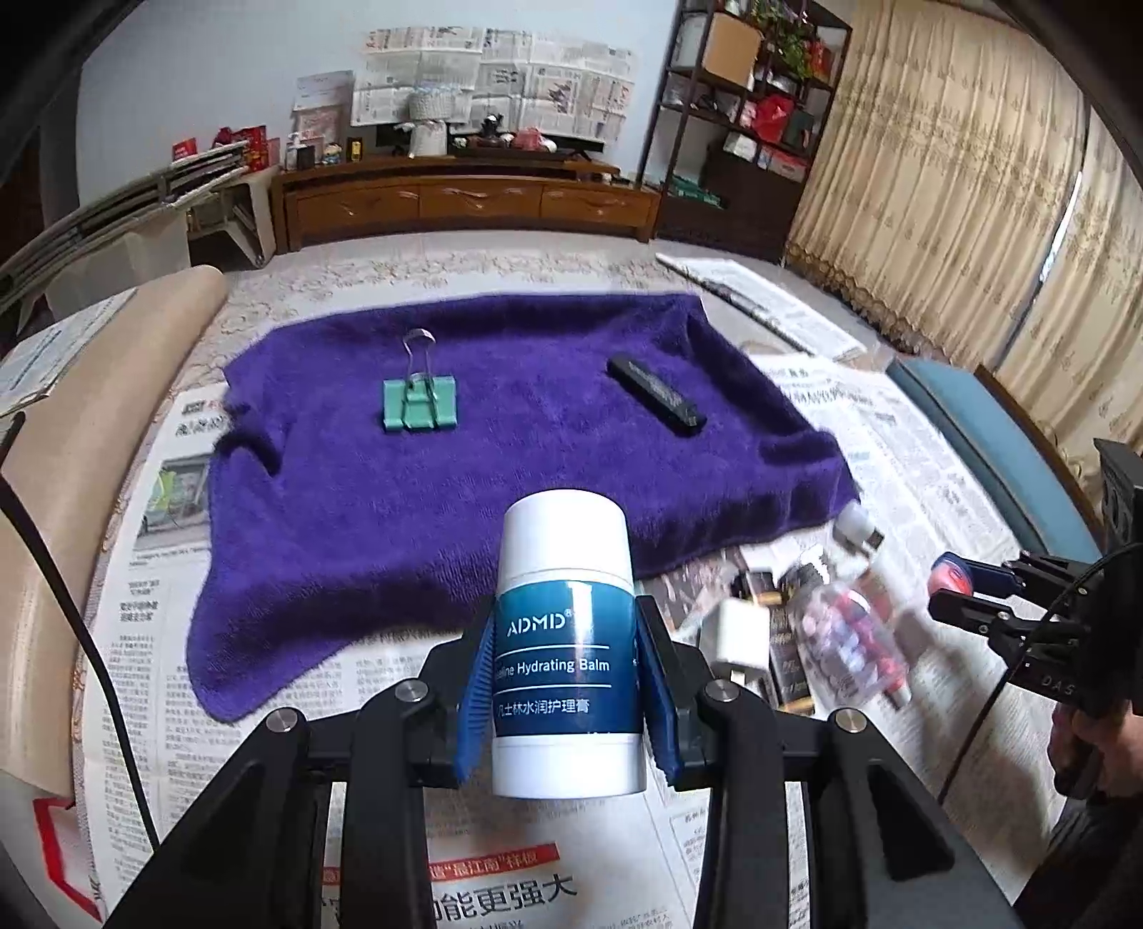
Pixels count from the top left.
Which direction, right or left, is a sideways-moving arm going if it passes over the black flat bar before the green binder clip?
Left.

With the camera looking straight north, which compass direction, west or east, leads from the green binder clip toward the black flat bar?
East.

